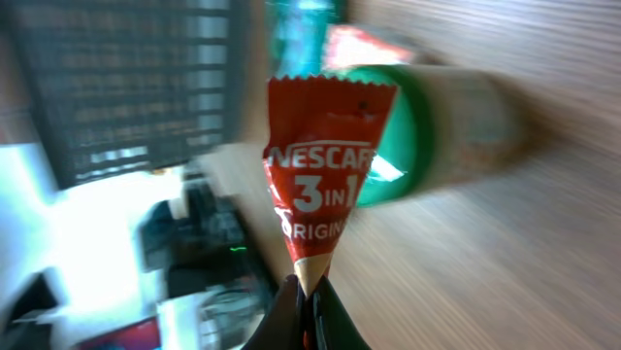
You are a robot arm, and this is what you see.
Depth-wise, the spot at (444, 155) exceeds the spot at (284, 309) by 6.4 cm.
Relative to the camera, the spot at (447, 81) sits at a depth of 14.3 cm.
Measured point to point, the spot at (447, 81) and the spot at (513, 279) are 12.1 cm apart.
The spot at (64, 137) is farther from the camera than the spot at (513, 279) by 20.7 cm.
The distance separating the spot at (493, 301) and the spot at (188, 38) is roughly 41.5 cm.
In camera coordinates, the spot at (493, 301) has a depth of 19.1 cm.
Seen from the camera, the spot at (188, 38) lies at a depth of 39.4 cm.
